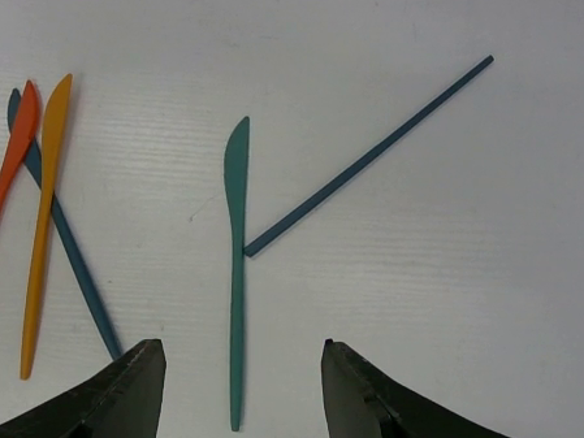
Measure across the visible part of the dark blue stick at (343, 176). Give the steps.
Actual size ≈ 18.8 cm
Opposite edges: (245, 254), (494, 59)
Size in pixels = √((494 − 245)² + (254 − 59)²) = 316 px
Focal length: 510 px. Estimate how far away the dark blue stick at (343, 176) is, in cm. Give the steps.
Distance from the camera = focal length × actual size / size in pixels = 510 × 18.8 / 316 = 30.3 cm
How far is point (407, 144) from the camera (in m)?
0.305
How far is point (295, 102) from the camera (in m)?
0.309
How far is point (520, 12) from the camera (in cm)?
30.1
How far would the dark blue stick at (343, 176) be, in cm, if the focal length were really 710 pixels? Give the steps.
Distance from the camera = focal length × actual size / size in pixels = 710 × 18.8 / 316 = 42.2 cm
